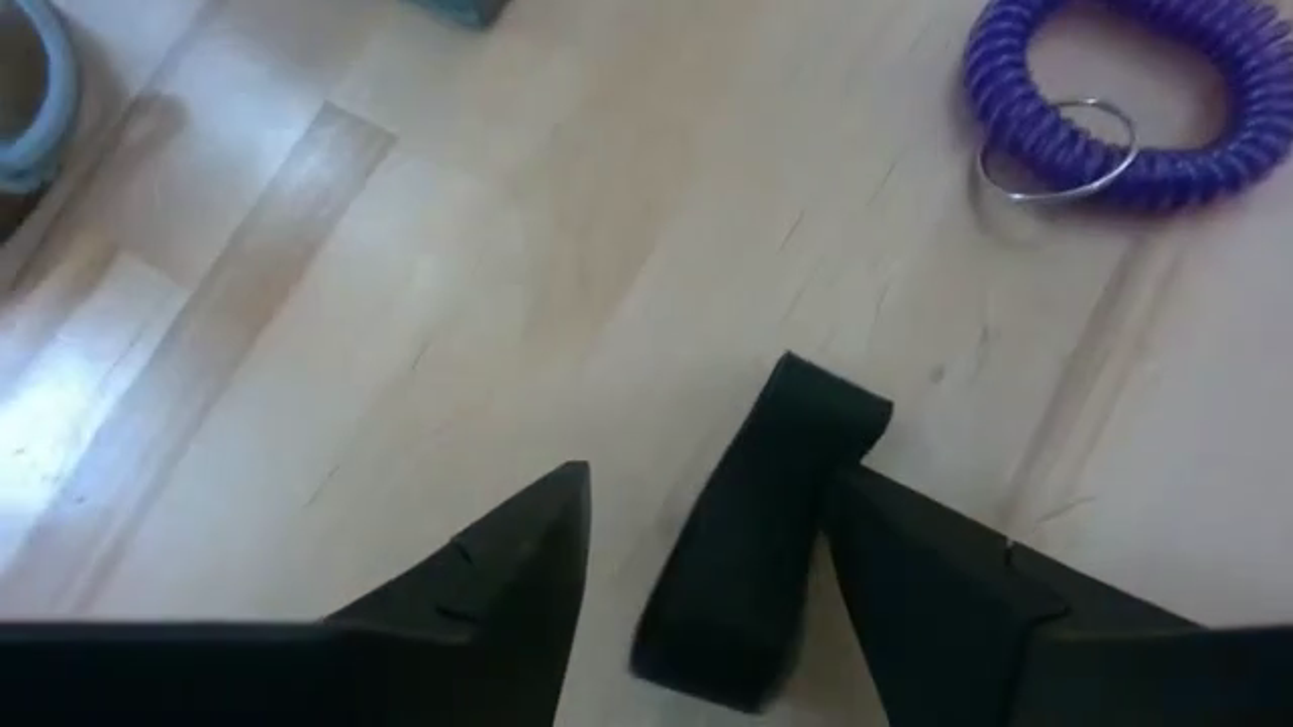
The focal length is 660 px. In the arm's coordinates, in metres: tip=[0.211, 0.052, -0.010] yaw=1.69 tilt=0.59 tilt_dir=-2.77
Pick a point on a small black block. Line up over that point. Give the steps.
Small black block: pixel (716, 643)
Spot straight below the gripper: (712, 484)
Error right in the picture ≈ 0.001 m
Error up in the picture ≈ -0.023 m
Picture right, in the arm's axes = (cos(yaw), sin(yaw)) = (cos(1.69), sin(1.69)) = (-0.119, 0.993)
Picture up, in the arm's axes = (-sin(yaw), cos(yaw)) = (-0.993, -0.119)
Move = error right · picture right + error up · picture up = 0.001 · (-0.119, 0.993) + (-0.023) · (-0.993, -0.119) = (0.023, 0.004) m
Target = tip + move = (0.211, 0.052) + (0.023, 0.004) = (0.234, 0.056) m
Length of the move = √(0.023² + 0.004²) = 0.023 m
Already lined up (within 0.02 m)? 0.023 ≥ 0.02, so no
